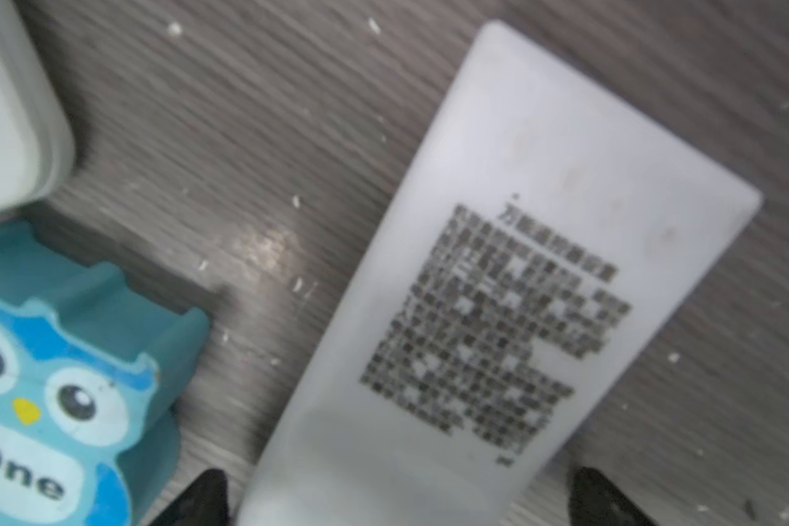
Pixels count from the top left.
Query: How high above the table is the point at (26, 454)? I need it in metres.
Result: 0.018 m
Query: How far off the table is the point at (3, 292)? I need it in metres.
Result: 0.016 m
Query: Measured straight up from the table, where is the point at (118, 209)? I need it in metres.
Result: 0.000 m
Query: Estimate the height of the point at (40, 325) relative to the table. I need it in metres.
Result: 0.018 m
